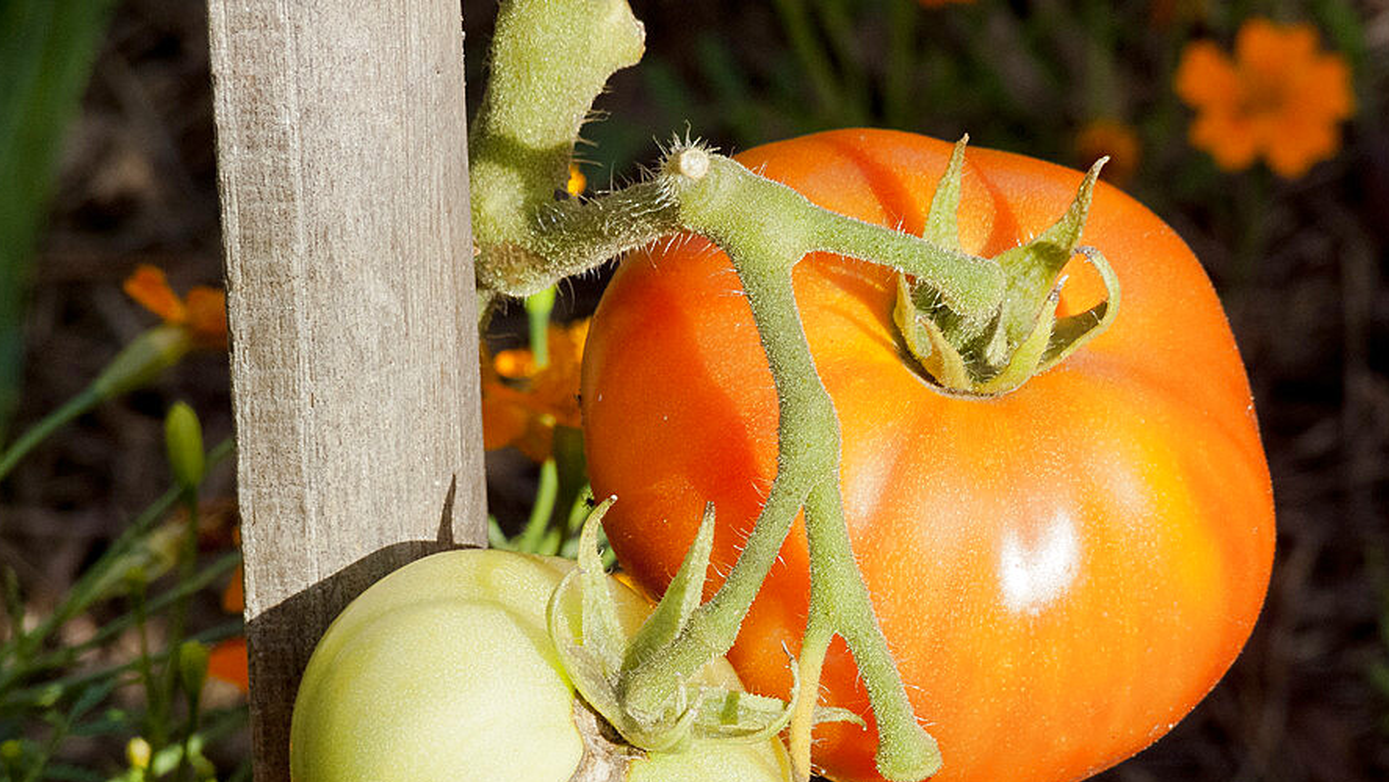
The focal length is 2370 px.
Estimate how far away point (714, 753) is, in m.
0.26
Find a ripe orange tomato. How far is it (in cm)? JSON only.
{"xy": [949, 492], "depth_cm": 26.9}
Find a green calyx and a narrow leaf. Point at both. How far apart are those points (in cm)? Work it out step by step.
Green calyx: pixel (627, 652), depth ~ 25.3 cm
Narrow leaf: pixel (946, 202), depth ~ 26.9 cm
Gap across the image ~ 6.2 cm
Depth gap = 26.9 - 25.3 = 1.6 cm
Straight-line distance = sqrt(gap across the image**2 + depth gap**2) = sqrt(6.2**2 + 1.6**2) = 6.4 cm
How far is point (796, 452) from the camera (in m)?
0.25
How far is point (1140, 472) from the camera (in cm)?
27.5
